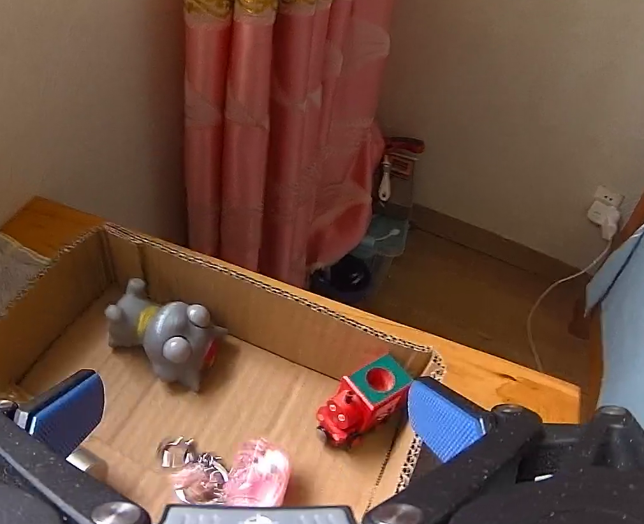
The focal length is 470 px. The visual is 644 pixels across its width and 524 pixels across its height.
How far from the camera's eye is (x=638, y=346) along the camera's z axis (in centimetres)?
79.1

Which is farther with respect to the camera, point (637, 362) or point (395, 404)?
point (637, 362)

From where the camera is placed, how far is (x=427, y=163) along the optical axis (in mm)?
1262

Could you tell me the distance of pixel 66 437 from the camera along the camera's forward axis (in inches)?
3.79

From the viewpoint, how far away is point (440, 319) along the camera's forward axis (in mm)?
1176

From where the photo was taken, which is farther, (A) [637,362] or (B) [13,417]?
(A) [637,362]

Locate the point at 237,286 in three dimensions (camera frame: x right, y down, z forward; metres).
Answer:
(-0.054, 0.016, 0.303)

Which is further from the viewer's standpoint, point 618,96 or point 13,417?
point 618,96

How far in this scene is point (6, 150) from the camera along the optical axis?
373 millimetres

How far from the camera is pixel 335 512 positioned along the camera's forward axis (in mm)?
59

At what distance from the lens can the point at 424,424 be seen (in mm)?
125

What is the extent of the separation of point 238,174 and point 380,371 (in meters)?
0.428

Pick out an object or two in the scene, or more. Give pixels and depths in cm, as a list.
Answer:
- pink keychain toy [257, 470]: 24.5 cm
- grey figurine [165, 330]: 28.5 cm
- box [271, 323]: 31.3 cm

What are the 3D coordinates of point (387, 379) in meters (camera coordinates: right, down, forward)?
(0.041, 0.070, 0.279)

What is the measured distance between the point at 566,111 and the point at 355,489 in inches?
43.16

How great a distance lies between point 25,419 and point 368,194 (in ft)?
3.243

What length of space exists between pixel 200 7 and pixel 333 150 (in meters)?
0.462

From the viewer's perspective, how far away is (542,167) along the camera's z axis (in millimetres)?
1153
